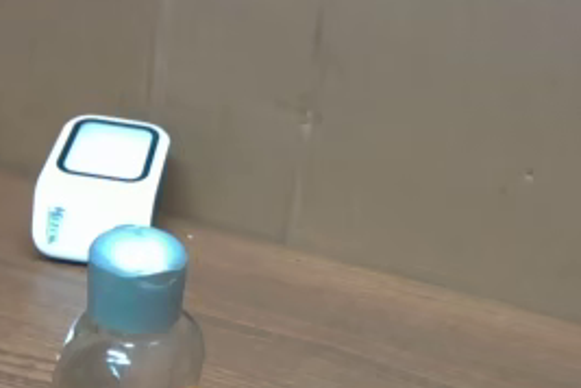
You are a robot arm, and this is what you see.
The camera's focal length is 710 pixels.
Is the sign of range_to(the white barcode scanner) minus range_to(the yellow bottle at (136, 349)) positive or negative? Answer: positive
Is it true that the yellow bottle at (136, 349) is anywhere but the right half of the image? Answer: yes
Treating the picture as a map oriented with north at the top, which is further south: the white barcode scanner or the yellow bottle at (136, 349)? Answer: the yellow bottle
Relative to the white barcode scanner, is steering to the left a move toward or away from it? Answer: toward
